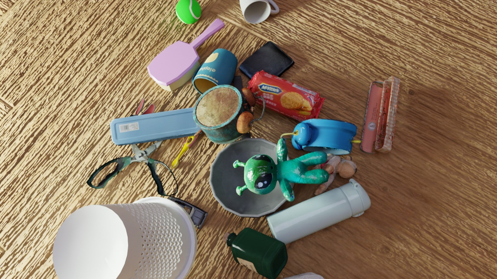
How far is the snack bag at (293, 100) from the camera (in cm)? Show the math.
Endpoints: (248, 82), (319, 111)
Physical size ≈ 17.4 cm
Size in pixels = √((319 − 248)² + (111 − 82)²) = 77 px
Focal length ≈ 360 px
Distance = focal length × physical size / size in pixels = 360 × 17.4 / 77 = 81.4 cm
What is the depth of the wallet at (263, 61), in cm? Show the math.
Endpoints: (249, 79), (282, 50)
Physical size ≈ 10.8 cm
Size in pixels = √((282 − 249)² + (79 − 50)²) = 44 px
Distance = focal length × physical size / size in pixels = 360 × 10.8 / 44 = 88.4 cm
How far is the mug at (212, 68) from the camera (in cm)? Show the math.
Endpoints: (233, 54), (200, 93)
Physical size ≈ 12.4 cm
Size in pixels = √((233 − 200)² + (93 − 54)²) = 51 px
Distance = focal length × physical size / size in pixels = 360 × 12.4 / 51 = 87.5 cm
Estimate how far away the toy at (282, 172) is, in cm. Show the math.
Endpoints: (238, 194), (323, 151)
Physical size ≈ 18.9 cm
Size in pixels = √((323 − 238)² + (194 − 151)²) = 95 px
Distance = focal length × physical size / size in pixels = 360 × 18.9 / 95 = 71.6 cm
